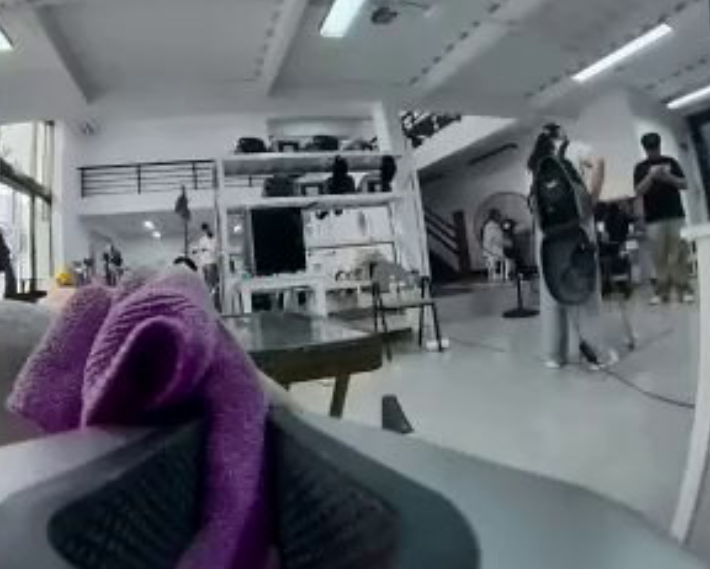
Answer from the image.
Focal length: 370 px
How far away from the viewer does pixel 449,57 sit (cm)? About 371.5 centimetres.
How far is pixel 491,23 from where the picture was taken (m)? Roughly 3.051 metres.
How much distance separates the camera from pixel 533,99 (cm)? That's 491.0 centimetres.
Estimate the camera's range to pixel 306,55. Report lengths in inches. I'd say 130.7 inches.
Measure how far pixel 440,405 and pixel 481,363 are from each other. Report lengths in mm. Straight line: 870 millimetres.
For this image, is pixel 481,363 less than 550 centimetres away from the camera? Yes.
